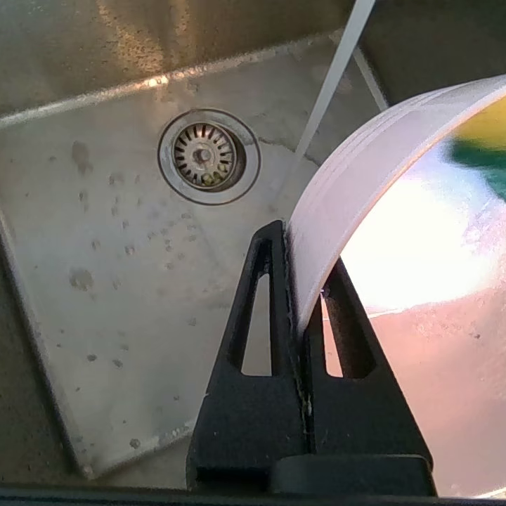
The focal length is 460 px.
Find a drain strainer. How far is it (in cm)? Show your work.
Position in the image: (208, 152)
Edge pixels: (159, 157), (258, 157)
Size in the image = 258 - 159 = 99 px
True size ≈ 11.3 cm
Distance = focal length · true size / size in the image = 460 · 11.3 / 99 = 52.5 cm
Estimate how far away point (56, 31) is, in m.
0.410
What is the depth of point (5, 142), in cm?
48.3
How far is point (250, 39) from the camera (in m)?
0.525
